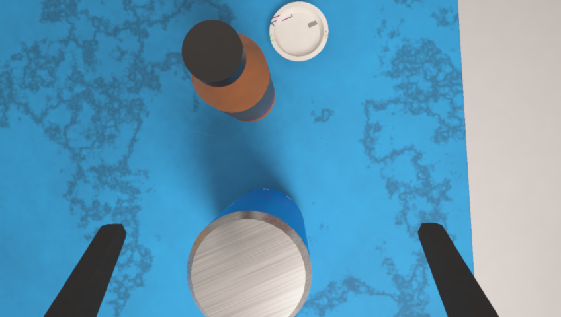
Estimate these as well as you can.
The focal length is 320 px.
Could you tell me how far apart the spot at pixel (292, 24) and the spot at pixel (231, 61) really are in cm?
15.2

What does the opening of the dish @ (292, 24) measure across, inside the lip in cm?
4.4

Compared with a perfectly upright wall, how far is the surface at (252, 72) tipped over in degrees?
22

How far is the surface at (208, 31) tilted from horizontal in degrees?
0

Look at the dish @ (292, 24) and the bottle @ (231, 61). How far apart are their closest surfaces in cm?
2.1

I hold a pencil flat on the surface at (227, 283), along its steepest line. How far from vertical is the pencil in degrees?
90

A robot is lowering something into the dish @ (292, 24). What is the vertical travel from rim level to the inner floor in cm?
0.6

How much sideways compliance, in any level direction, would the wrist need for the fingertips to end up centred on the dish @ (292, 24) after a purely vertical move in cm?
13.2

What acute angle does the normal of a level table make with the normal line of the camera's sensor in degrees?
3

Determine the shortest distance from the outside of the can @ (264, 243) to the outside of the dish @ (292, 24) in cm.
11.5

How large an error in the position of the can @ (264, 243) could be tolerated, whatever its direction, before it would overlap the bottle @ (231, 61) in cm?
6.1

